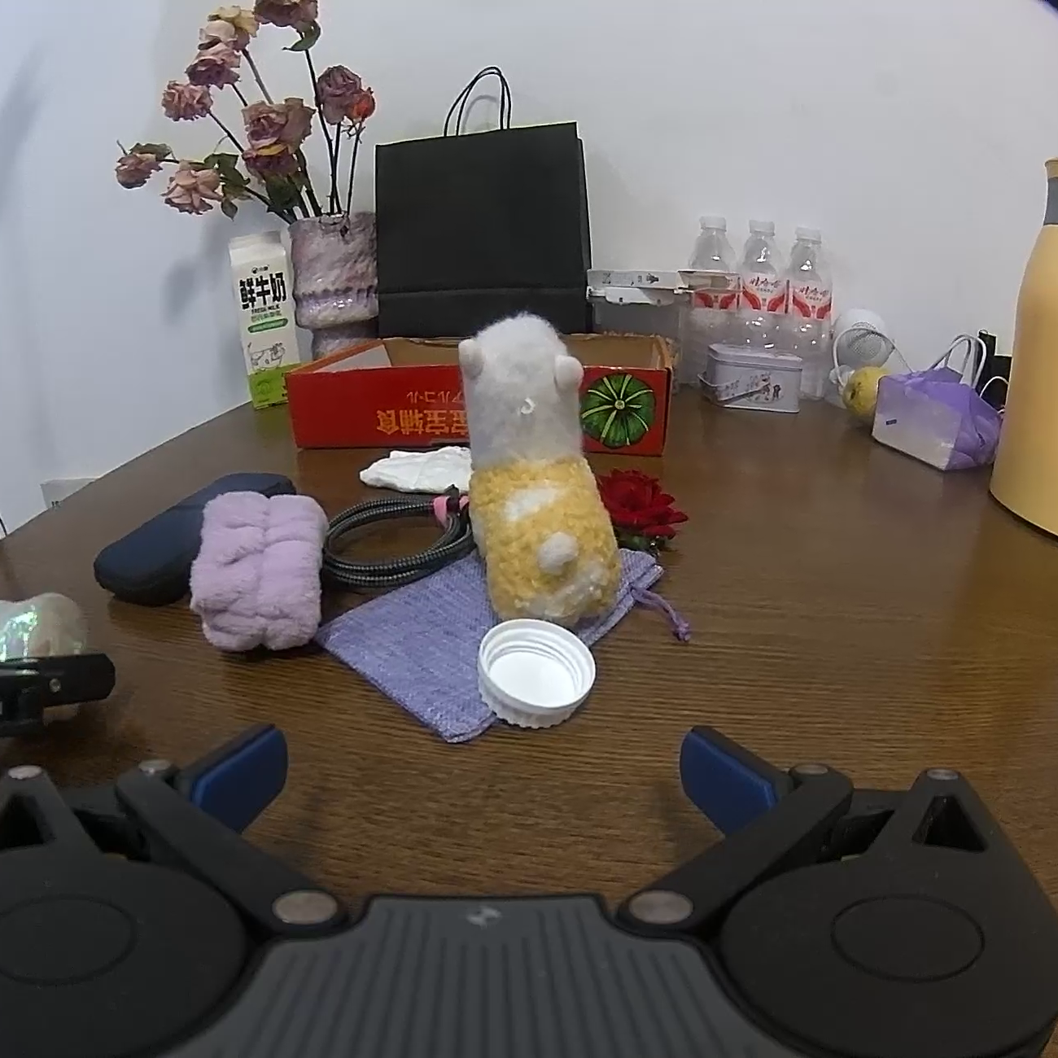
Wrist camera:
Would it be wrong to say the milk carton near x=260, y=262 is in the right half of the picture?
Yes
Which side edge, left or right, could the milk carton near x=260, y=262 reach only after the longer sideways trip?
Right
